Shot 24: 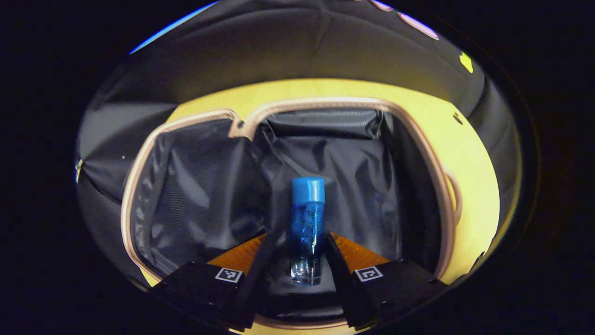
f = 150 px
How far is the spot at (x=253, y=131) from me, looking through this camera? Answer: approx. 7.4in
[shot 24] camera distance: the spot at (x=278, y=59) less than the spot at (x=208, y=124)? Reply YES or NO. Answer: NO
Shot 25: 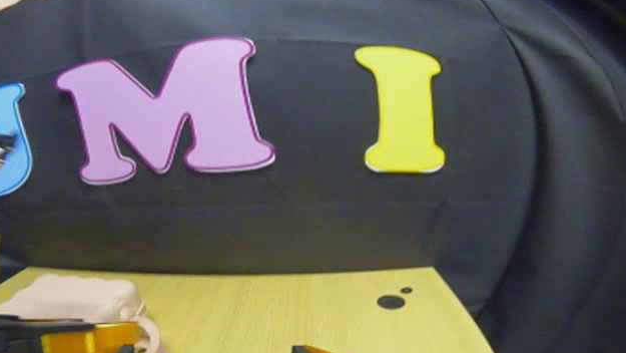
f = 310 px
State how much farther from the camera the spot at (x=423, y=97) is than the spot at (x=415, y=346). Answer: approx. 3.4in
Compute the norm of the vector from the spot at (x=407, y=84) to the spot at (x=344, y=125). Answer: approx. 6.6in
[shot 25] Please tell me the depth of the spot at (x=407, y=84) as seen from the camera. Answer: approx. 19.9in
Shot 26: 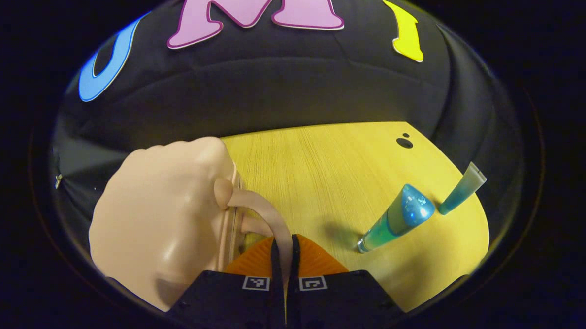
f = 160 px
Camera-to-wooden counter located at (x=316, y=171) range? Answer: approx. 12.6in
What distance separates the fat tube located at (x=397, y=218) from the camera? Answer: approx. 4.2in
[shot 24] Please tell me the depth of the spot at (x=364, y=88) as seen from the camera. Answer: approx. 12.6in
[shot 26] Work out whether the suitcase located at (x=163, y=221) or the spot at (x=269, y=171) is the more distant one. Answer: the spot at (x=269, y=171)
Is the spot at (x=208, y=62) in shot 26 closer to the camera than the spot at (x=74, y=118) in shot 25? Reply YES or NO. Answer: YES
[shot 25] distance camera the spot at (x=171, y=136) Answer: approx. 18.5in
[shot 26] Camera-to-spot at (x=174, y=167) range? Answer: approx. 5.4in
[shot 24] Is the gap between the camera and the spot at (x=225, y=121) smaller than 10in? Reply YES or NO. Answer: YES
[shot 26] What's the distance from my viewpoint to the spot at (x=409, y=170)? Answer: approx. 12.3in
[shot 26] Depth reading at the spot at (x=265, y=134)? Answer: approx. 16.8in
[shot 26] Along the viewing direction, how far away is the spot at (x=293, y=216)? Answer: approx. 9.7in
